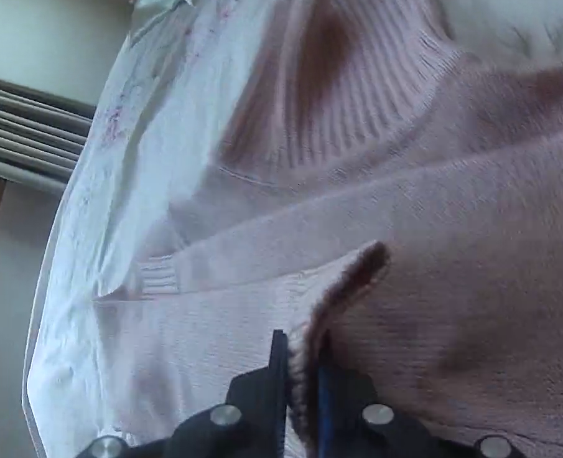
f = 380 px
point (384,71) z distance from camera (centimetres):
21.6
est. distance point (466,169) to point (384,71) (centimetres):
9.1
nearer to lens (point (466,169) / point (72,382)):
point (466,169)
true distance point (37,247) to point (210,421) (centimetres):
146.1
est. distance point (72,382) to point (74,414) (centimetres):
5.5
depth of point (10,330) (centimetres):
110.5
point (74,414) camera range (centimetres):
49.6
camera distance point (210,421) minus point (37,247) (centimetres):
-114.7
